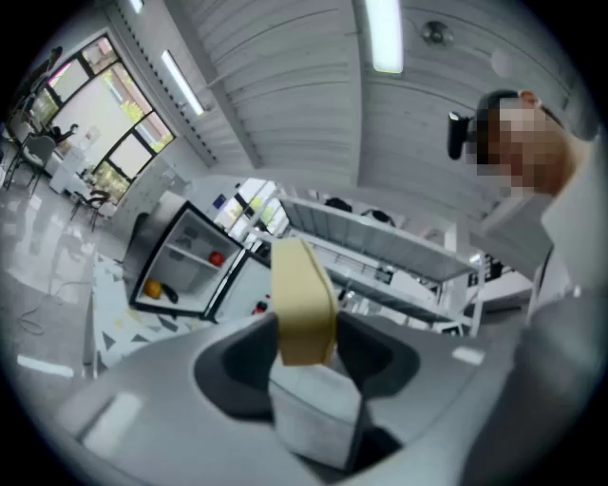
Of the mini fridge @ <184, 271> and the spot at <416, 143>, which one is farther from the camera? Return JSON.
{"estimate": "spot at <416, 143>"}

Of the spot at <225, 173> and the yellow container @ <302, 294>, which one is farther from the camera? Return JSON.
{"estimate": "spot at <225, 173>"}

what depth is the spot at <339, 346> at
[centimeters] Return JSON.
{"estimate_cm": 8.9}

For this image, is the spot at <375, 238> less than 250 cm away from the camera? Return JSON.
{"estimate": true}

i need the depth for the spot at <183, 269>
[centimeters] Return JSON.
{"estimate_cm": 65.2}

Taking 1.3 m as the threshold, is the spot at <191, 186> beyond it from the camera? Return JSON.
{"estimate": true}

